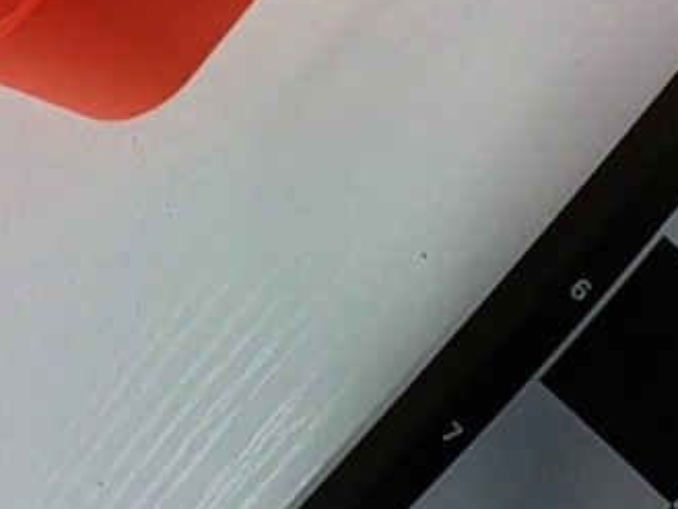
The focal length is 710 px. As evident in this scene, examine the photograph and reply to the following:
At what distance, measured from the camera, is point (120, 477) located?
0.14 meters

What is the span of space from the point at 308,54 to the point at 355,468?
8.0cm

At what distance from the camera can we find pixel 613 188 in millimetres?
110

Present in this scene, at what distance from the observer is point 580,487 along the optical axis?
10.7 cm

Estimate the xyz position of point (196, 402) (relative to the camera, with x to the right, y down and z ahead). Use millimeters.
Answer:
(-29, 30, 141)

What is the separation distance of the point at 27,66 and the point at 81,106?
2.6 cm

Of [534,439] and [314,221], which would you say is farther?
[314,221]

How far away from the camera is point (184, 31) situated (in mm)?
131

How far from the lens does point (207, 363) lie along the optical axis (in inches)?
5.54

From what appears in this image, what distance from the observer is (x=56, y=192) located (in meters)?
0.15

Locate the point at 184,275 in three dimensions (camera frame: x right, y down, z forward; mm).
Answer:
(-32, 4, 143)

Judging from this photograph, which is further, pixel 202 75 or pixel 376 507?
pixel 202 75

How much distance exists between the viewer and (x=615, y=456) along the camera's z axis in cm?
10.6

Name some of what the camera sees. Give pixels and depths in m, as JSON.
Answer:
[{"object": "board", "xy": [639, 217], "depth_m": 0.108}]

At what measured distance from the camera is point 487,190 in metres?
0.13

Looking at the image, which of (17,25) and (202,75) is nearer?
(17,25)

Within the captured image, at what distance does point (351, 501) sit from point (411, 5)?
0.310ft

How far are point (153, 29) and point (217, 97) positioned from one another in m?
0.02
